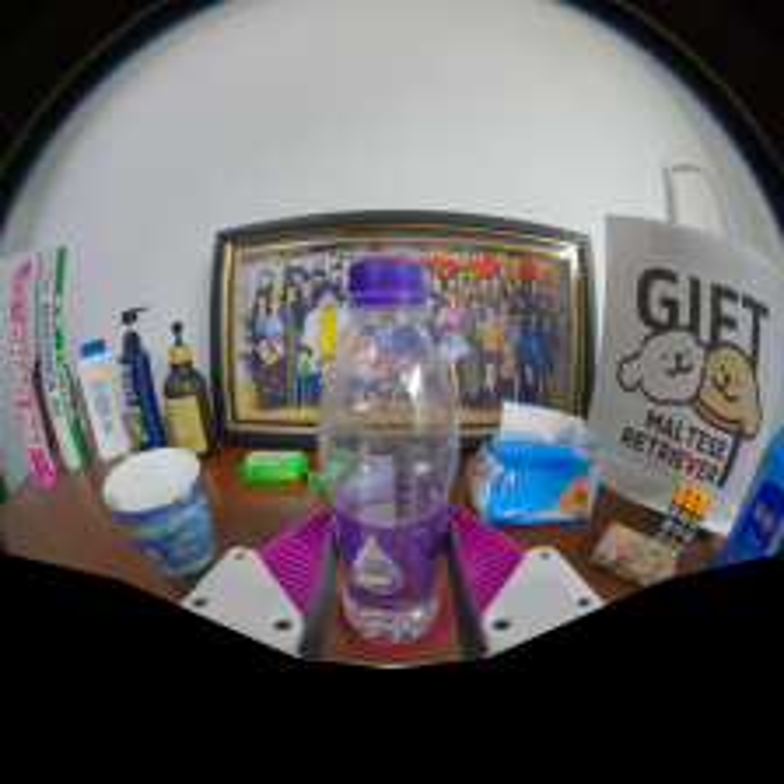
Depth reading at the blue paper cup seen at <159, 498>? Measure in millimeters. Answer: Approx. 191mm.
